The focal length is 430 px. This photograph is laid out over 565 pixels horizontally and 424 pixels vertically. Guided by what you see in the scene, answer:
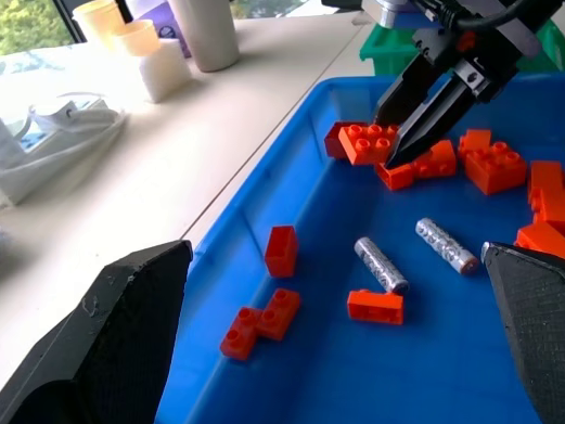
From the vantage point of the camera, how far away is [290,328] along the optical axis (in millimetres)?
245

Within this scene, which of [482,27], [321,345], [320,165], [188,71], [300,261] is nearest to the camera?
[482,27]

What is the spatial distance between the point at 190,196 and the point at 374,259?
18.4cm

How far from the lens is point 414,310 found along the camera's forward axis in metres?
0.235

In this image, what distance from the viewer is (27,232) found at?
1.299 feet

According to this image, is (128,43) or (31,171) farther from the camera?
(128,43)

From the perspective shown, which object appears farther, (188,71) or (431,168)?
(188,71)

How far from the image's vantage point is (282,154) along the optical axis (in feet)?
0.984

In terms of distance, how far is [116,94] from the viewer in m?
0.612

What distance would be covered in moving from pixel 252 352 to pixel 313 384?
41 millimetres

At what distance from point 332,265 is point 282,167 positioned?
0.077 m

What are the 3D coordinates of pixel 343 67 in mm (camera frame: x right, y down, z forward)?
(74, -177, 525)

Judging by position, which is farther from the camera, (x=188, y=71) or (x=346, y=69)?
(x=188, y=71)

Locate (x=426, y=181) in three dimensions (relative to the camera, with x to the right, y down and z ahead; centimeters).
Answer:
(10.7, -2.2, 31.4)

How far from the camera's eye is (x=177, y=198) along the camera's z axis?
378 mm

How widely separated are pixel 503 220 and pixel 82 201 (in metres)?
0.370

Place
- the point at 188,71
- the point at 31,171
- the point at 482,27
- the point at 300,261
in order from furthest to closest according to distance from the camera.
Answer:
the point at 188,71 → the point at 31,171 → the point at 300,261 → the point at 482,27

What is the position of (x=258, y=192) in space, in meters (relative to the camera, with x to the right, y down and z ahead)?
(-0.015, -0.012, 0.274)

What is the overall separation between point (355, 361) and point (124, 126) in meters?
0.429

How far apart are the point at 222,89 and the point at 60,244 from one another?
284 mm

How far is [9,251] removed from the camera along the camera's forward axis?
1.240 ft

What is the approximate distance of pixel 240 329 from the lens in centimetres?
24.0

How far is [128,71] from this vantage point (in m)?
0.550
